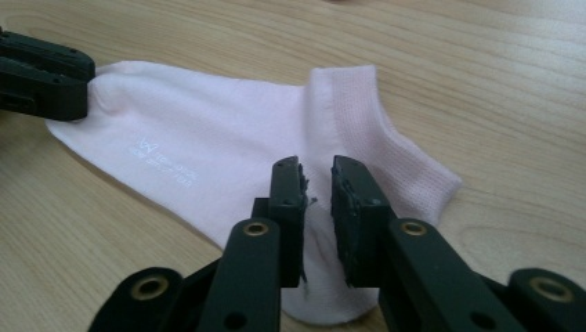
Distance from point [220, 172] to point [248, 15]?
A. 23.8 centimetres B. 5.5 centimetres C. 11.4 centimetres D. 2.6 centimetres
C.
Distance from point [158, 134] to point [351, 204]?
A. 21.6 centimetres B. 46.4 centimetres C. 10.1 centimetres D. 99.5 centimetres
C.
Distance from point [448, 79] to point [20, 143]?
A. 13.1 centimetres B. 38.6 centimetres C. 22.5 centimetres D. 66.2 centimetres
C.
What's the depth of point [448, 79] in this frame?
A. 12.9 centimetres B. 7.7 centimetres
A.
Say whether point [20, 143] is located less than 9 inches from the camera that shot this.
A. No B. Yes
B.
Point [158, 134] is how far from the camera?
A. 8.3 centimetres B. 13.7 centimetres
B.
